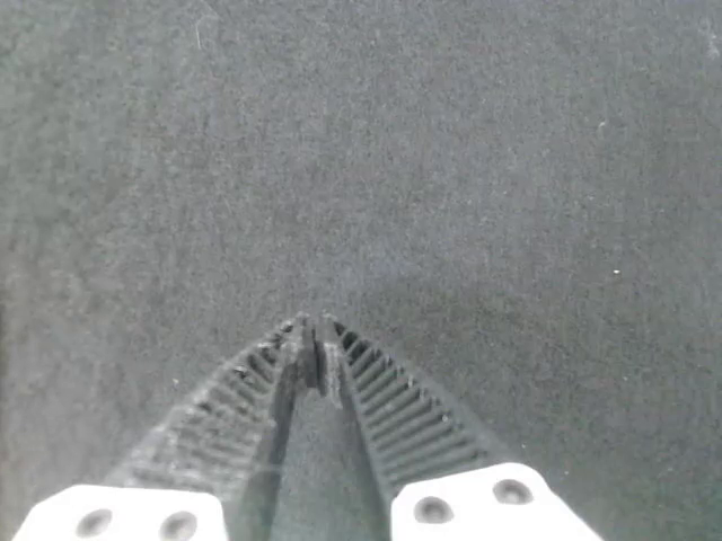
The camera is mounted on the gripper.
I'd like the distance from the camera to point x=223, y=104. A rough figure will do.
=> Approximately 0.16 m.
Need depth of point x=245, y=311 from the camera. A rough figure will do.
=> 0.15 m.
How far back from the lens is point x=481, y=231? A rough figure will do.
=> 0.16 m from the camera.
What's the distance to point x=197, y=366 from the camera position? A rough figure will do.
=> Somewhere near 0.15 m.
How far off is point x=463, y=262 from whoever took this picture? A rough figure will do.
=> Around 0.16 m.
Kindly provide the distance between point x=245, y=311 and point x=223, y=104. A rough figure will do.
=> The distance is about 0.06 m.
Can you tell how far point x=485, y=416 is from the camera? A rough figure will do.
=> About 0.15 m from the camera.
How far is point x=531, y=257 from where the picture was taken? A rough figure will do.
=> Its depth is about 0.16 m.
